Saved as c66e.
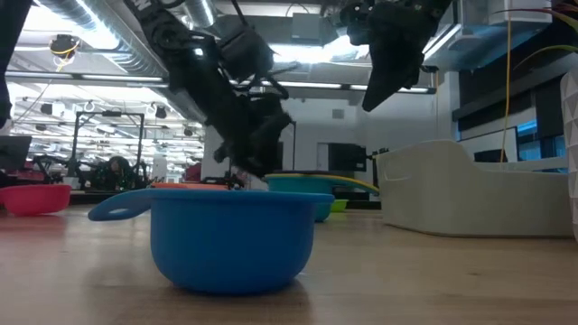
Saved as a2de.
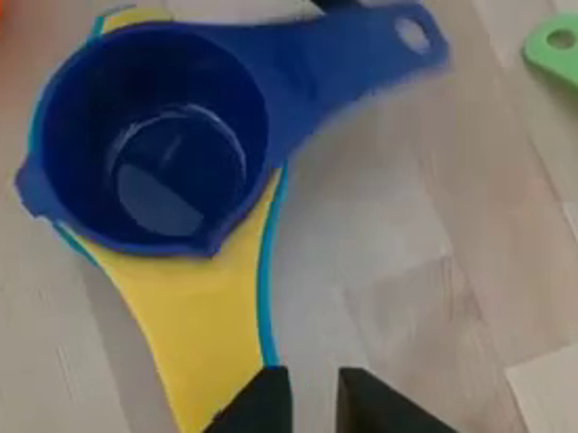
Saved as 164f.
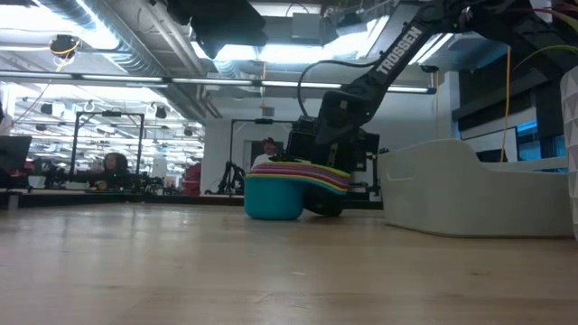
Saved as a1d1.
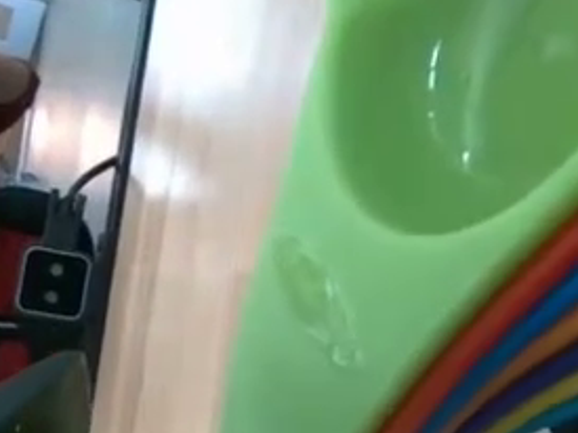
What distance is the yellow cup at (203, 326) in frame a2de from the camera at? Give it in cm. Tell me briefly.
Around 20.1 cm.

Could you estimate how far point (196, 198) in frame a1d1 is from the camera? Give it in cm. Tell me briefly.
Depth: 32.6 cm.

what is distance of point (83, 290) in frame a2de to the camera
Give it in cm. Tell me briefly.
Depth: 26.2 cm.

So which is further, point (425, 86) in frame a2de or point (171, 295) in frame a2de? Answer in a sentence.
That's point (425, 86) in frame a2de.

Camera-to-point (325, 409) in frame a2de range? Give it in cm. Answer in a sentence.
The camera is 25.4 cm from point (325, 409) in frame a2de.

